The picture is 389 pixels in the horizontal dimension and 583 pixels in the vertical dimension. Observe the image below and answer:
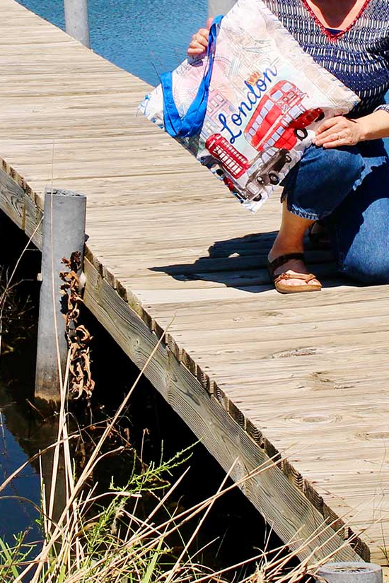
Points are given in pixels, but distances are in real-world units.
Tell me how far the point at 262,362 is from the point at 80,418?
2310 mm

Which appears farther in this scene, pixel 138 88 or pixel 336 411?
pixel 138 88

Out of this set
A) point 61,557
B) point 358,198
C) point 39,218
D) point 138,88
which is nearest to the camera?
point 61,557

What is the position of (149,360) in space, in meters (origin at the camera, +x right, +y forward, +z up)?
(-0.15, 4.68, -0.23)

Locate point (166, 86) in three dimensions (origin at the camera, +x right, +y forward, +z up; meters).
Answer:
(-0.10, 4.93, 0.74)

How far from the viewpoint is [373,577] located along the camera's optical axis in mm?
3282

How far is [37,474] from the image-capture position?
6.17 m

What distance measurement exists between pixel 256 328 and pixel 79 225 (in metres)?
1.33

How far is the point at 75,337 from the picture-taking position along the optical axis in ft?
15.8

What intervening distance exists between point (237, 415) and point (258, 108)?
3.71 feet

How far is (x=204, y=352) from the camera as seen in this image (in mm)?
4663

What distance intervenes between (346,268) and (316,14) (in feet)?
3.32

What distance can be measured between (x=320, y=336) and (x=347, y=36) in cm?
108

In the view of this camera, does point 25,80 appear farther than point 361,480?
Yes

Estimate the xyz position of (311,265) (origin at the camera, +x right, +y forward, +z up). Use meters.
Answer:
(0.48, 5.55, 0.11)

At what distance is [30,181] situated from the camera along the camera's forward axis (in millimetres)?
6868

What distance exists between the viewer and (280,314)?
16.5 feet

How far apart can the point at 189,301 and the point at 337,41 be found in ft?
3.75

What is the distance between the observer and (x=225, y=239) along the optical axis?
19.8 feet

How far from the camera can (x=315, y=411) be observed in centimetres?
421

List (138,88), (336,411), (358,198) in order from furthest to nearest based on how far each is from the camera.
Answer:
(138,88) > (358,198) > (336,411)

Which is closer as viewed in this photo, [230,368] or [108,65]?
[230,368]

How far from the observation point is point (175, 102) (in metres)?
4.93
